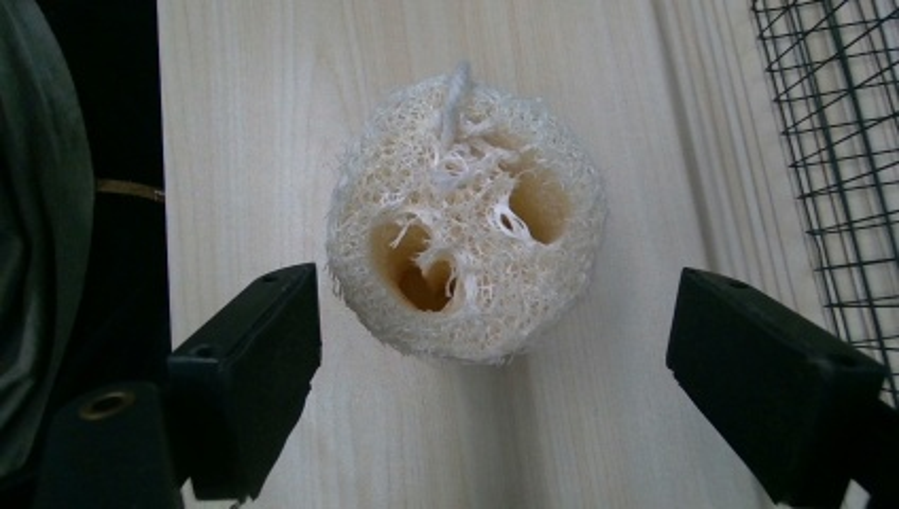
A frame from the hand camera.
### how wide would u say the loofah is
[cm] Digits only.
5.6

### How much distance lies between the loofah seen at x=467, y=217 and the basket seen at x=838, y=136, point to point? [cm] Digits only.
17.0

